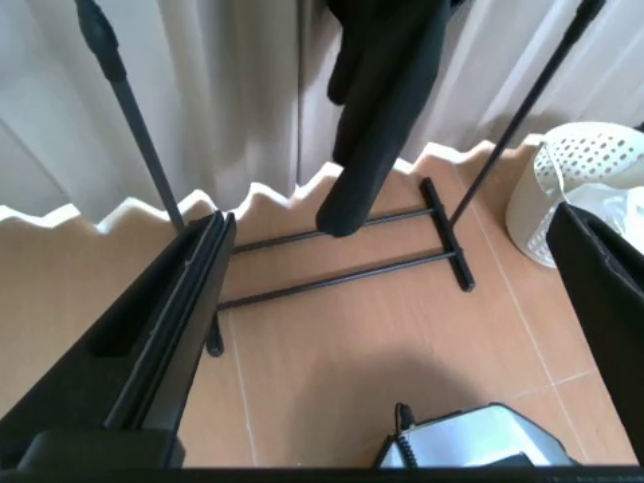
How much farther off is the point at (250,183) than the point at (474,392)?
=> 18.7 centimeters.
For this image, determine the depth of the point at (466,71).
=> 110.2 centimeters.
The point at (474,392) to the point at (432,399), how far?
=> 12.1 centimeters.
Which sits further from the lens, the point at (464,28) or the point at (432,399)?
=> The point at (432,399).
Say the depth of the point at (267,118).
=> 110.5 centimeters.
